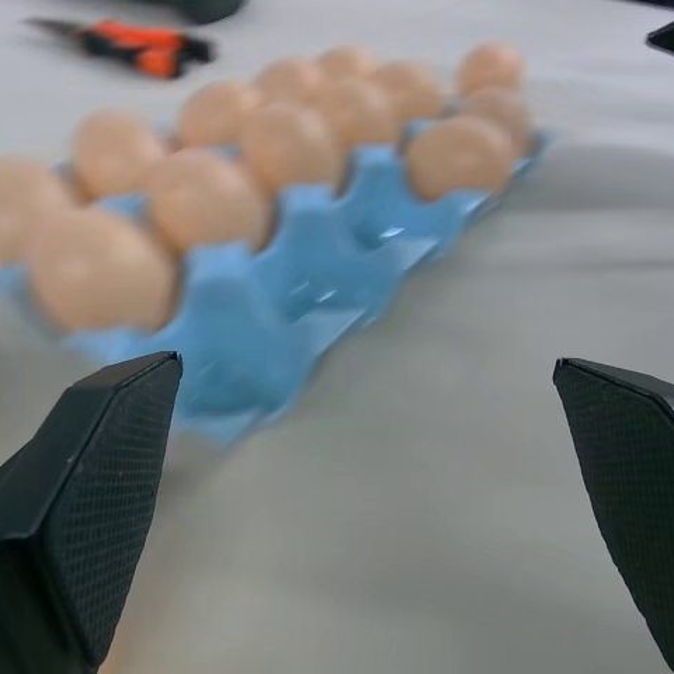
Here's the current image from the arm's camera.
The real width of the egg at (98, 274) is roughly 1.9 inches.
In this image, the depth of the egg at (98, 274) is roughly 6.5 inches.
